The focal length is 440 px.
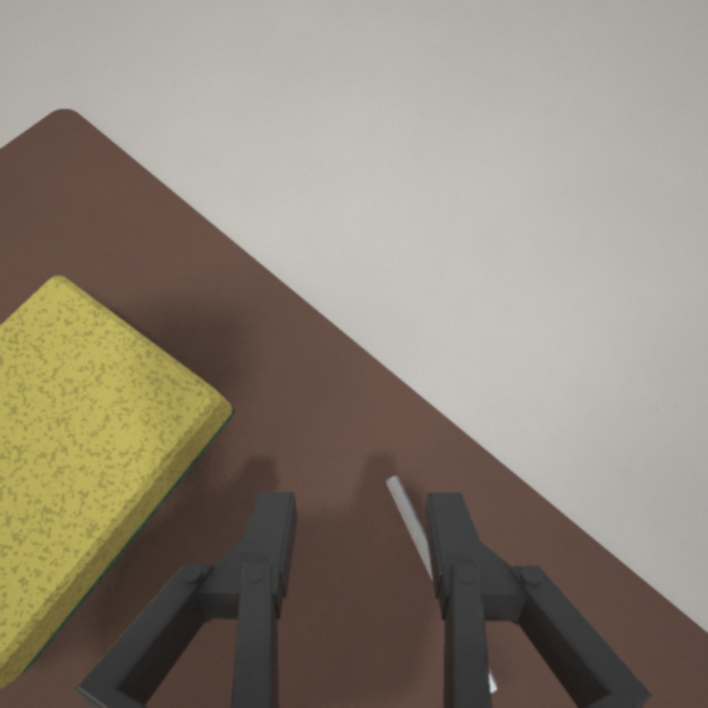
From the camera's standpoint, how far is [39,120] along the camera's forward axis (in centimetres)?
20.1

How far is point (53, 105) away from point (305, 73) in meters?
0.12

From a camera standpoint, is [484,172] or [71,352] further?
[484,172]

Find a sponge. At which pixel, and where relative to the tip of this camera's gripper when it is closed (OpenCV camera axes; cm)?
(82,455), offset (-8.4, -1.4, 0.4)

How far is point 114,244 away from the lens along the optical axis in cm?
19.0

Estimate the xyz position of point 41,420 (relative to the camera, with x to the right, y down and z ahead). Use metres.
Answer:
(-0.096, 0.020, 0.136)

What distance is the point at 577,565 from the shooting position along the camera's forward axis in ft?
0.59

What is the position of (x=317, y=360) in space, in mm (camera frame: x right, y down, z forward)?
(-15, 3, 188)

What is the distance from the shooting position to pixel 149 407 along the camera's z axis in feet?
0.46

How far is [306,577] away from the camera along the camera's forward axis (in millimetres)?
166

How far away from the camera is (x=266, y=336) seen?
18.8 centimetres

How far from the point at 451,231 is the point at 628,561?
162 mm

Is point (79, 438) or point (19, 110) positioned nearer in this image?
point (79, 438)

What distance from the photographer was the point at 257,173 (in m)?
0.21

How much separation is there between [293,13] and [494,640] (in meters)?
0.31

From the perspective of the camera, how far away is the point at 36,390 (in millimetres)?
138

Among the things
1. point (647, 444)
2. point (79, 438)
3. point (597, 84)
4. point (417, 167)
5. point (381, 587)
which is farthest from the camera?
point (597, 84)

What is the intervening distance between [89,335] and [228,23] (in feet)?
0.61
